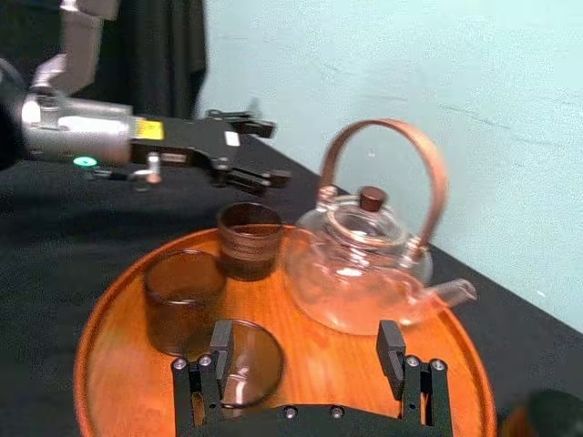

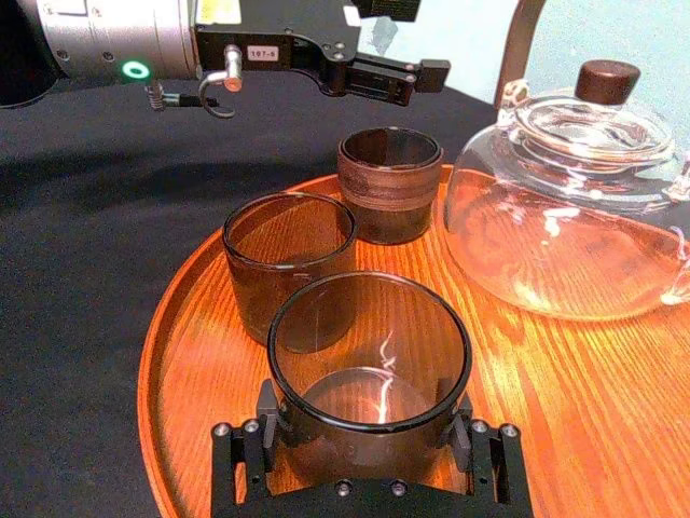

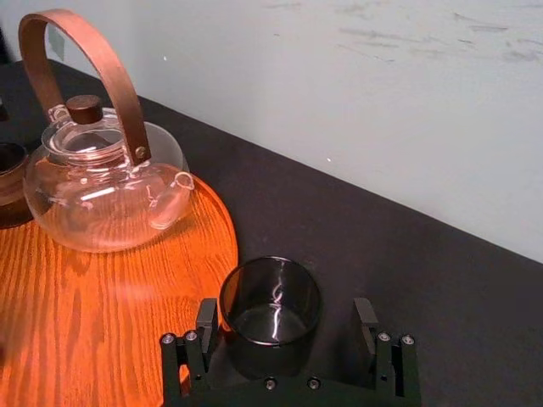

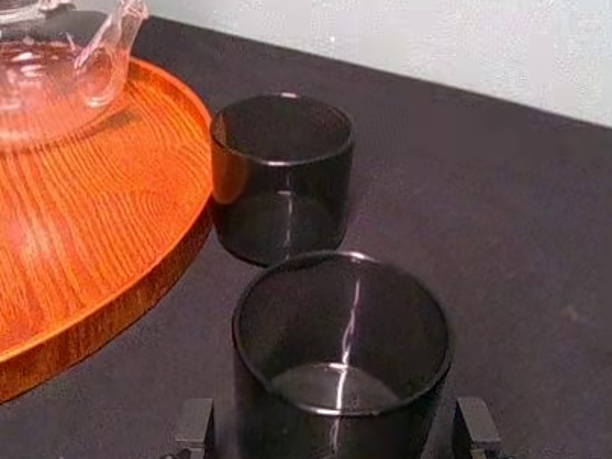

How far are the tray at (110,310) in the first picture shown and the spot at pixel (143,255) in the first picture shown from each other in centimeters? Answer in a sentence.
The distance of the tray at (110,310) in the first picture shown from the spot at pixel (143,255) in the first picture shown is about 9.5 centimeters.
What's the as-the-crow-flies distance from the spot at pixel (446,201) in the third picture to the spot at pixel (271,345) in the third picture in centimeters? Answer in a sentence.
distance from the spot at pixel (446,201) in the third picture to the spot at pixel (271,345) in the third picture is roughly 25.8 centimeters
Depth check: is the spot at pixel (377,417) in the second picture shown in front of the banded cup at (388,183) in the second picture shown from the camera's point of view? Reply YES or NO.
YES
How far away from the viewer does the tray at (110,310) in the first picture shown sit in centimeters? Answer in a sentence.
From the lens, the tray at (110,310) in the first picture shown is about 30.9 centimeters away.
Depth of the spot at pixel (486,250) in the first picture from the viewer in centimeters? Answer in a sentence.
Relative to the camera, the spot at pixel (486,250) in the first picture sits at a depth of 46.5 centimeters.
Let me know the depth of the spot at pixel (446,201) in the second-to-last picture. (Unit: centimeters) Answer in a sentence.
The range from the camera to the spot at pixel (446,201) in the second-to-last picture is 34.8 centimeters.
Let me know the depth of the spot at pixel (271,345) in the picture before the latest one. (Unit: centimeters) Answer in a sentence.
From the look of it, the spot at pixel (271,345) in the picture before the latest one is 18.8 centimeters from the camera.
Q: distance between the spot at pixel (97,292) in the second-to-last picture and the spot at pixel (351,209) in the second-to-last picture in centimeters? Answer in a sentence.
Taking depth into account, the spot at pixel (97,292) in the second-to-last picture and the spot at pixel (351,209) in the second-to-last picture are 25.6 centimeters apart.
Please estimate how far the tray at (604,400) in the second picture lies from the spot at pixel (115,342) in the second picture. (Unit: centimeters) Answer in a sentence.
The Euclidean distance from the tray at (604,400) in the second picture to the spot at pixel (115,342) in the second picture measures 25.3 centimeters.
